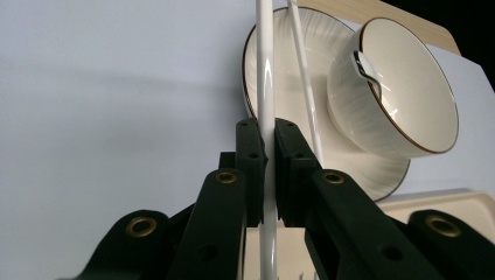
3D dist the spoon at column 367, row 65 to the white bowl at column 403, row 88: 11.4 centimetres
Euclidean distance the white plate at column 292, row 52 to the thin white chopstick at column 265, row 70: 15.0 centimetres
the spoon at column 367, row 65 depth value: 14.7 centimetres
point-to-point distance the spot at pixel column 325, row 88–the spot at pixel column 199, row 102: 12.7 centimetres
camera-to-white bowl at column 403, row 88 distance: 23.3 centimetres
the white plate at column 292, row 52/the thin white chopstick at column 265, row 70 closer to camera: The thin white chopstick
the spot at pixel column 304, row 268 depth (from camera): 17.9 centimetres
the spot at pixel column 325, row 88/the spot at pixel column 338, row 119 closer to camera: The spot at pixel column 338, row 119
